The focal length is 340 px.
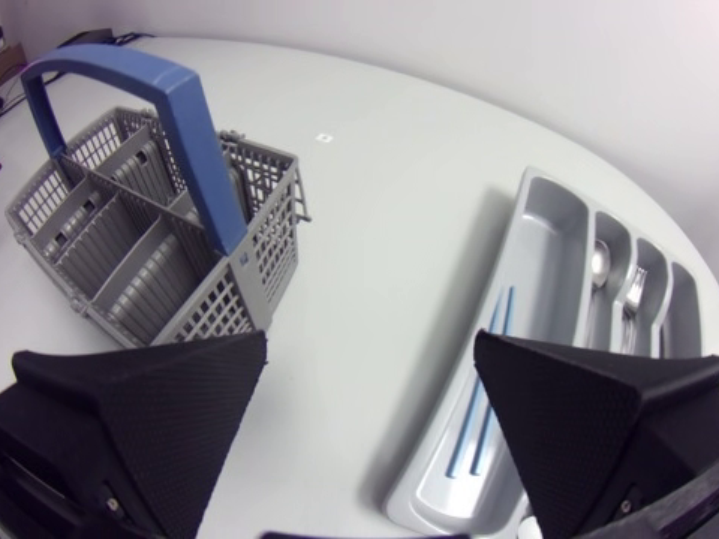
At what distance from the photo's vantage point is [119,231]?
0.204m

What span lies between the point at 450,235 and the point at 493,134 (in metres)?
0.239

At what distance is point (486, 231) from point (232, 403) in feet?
1.051

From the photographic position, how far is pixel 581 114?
467mm

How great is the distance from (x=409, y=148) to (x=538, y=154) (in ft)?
0.700

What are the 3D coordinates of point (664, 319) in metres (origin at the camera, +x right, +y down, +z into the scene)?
(0.375, 0.069, 0.292)

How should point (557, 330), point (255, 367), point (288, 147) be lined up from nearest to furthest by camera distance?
point (255, 367) → point (557, 330) → point (288, 147)

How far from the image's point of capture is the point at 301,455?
0.700 ft

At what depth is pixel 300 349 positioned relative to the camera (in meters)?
0.258

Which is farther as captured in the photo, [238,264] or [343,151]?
[343,151]

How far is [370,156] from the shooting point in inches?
15.53

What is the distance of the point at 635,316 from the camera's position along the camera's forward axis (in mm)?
295

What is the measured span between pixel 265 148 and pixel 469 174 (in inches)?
10.90

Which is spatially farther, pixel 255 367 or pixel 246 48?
pixel 246 48

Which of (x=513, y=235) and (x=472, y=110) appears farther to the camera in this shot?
(x=472, y=110)

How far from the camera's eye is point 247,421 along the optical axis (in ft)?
0.730

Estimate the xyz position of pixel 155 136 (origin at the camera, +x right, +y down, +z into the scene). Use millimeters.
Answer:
(-183, -114, 246)

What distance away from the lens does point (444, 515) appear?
19.2 cm

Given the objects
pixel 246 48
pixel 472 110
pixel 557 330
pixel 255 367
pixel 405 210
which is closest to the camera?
pixel 255 367

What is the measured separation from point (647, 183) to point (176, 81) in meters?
0.760

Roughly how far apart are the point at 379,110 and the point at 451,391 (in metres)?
0.403

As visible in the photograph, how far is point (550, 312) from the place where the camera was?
11.40 inches

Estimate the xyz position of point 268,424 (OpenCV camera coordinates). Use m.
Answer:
(-0.066, 0.113, 0.224)
